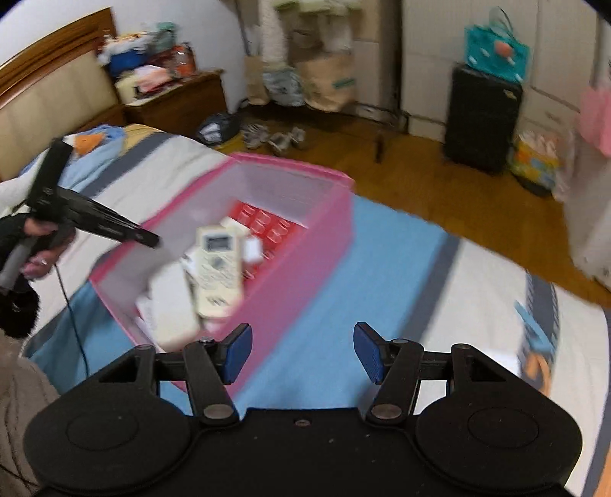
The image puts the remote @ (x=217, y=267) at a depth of 34 cm.
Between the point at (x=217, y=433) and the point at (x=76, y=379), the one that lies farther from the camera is the point at (x=76, y=379).
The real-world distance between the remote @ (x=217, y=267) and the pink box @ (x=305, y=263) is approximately 12 cm.
